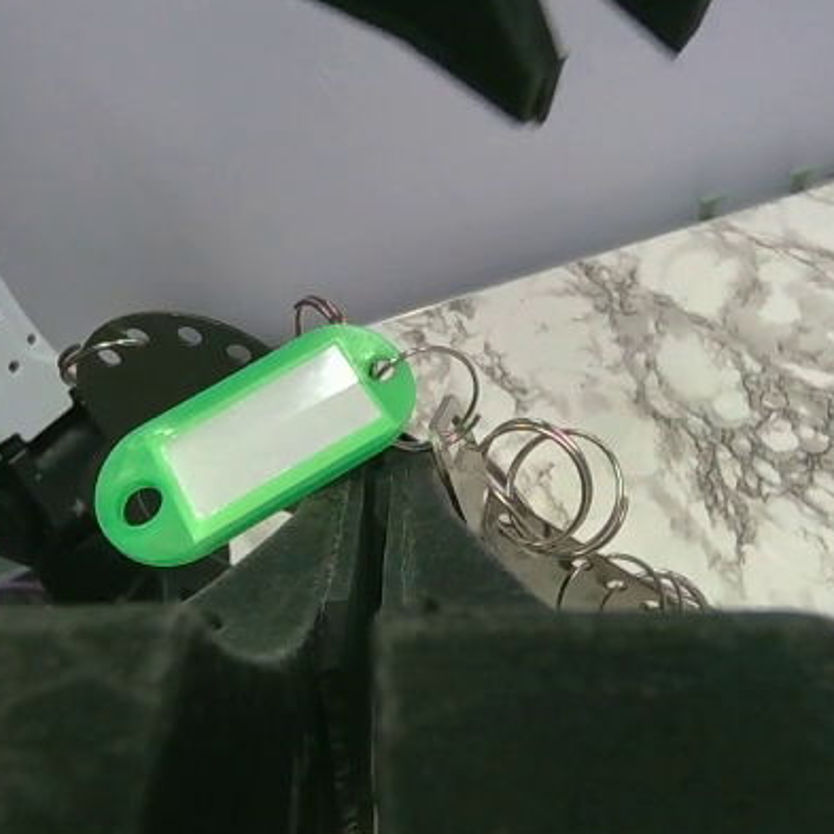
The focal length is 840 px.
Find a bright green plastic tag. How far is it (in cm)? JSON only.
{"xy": [257, 442], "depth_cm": 11.6}
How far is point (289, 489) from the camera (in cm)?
11.4
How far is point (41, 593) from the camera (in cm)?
55.6
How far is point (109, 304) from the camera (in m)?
0.755
